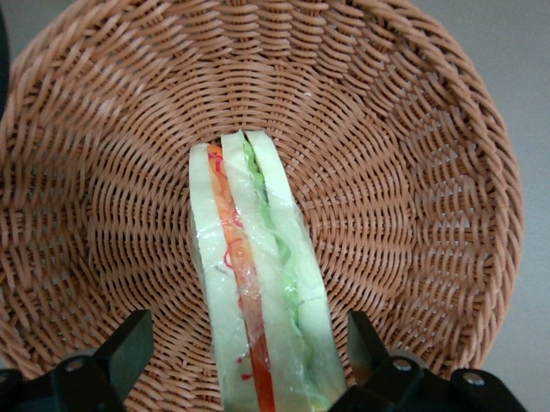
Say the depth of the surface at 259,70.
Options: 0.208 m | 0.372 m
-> 0.208 m
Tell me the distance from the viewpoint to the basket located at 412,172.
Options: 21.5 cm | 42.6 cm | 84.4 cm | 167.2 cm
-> 21.5 cm
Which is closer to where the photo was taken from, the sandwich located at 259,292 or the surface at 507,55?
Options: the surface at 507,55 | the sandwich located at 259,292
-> the sandwich located at 259,292
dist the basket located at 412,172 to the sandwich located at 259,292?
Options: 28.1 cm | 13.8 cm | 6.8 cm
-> 13.8 cm
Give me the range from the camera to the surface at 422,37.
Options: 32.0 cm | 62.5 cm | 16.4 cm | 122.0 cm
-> 16.4 cm
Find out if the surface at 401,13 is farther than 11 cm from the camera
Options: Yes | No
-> Yes
